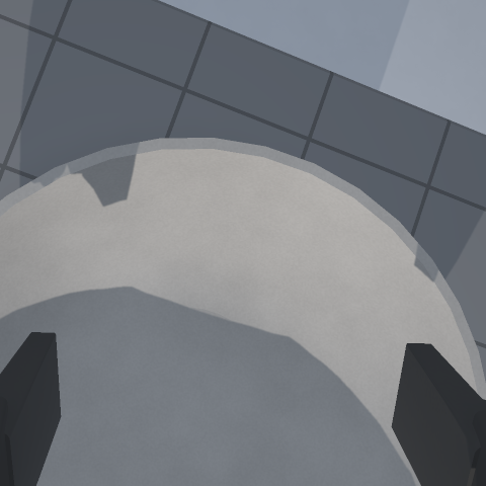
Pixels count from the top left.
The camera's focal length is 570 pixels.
Am I, at my fingertips, closer than 0.031 m to the bowl @ column 191, row 318?
[A] Yes [B] No
-> [B]
Am I, at my fingertips, closer than 0.18 m to the spot at column 320, row 79?
[A] Yes [B] No
-> [A]
Am I, at my fingertips, closer than 0.07 m to the spot at column 124, row 128?
[A] No [B] Yes
-> [A]
